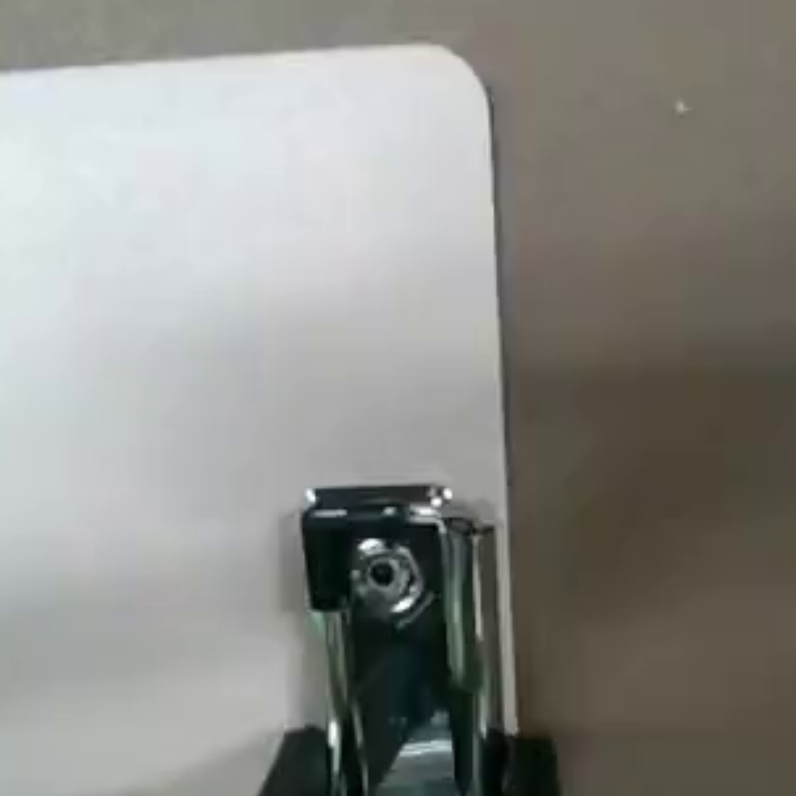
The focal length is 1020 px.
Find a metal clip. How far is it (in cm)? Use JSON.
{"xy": [400, 560], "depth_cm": 13.5}
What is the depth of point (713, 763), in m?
0.156
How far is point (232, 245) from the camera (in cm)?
14.6
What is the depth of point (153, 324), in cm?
14.8
